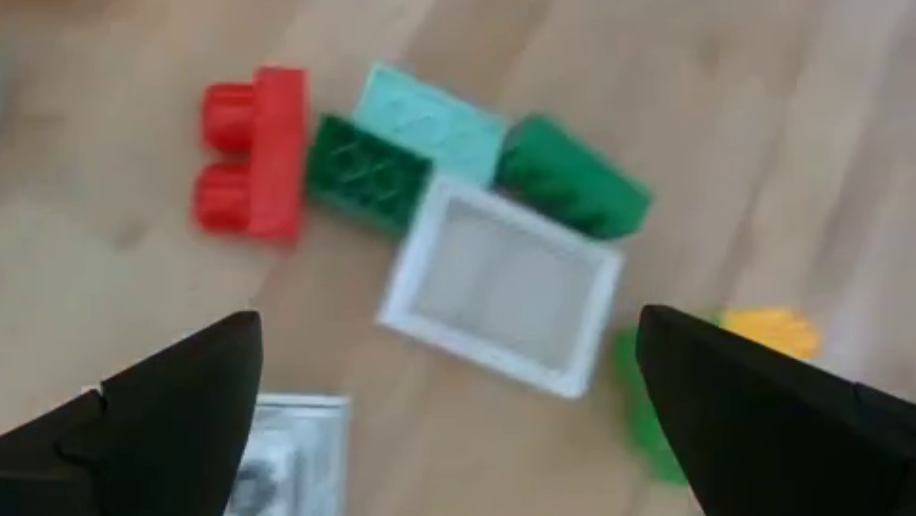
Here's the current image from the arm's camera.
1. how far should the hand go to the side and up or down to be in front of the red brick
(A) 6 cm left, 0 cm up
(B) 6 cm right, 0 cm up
(A)
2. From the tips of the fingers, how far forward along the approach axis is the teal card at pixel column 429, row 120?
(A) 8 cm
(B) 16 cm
(B)
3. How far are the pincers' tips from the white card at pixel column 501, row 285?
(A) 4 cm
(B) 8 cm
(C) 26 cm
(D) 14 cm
(D)
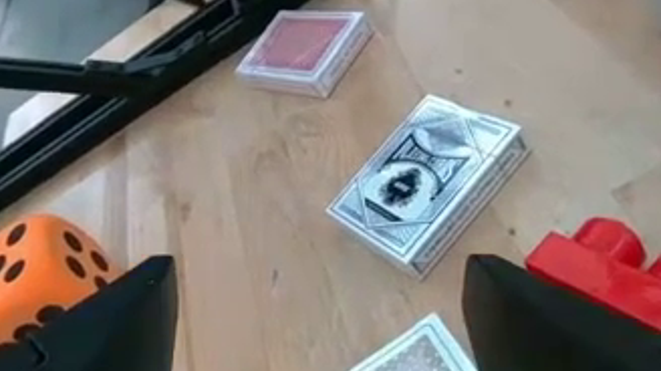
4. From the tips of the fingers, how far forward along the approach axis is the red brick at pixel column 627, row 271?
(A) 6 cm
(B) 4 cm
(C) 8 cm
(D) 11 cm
(D)
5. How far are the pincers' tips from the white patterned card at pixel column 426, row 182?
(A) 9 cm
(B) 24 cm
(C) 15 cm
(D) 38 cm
(B)
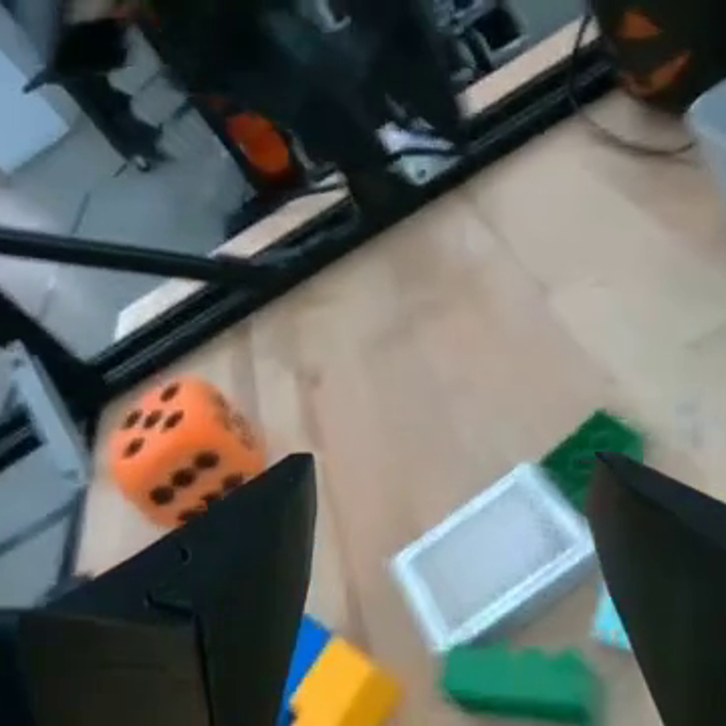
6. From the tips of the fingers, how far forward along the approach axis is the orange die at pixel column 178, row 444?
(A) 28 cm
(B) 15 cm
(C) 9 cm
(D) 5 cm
(A)
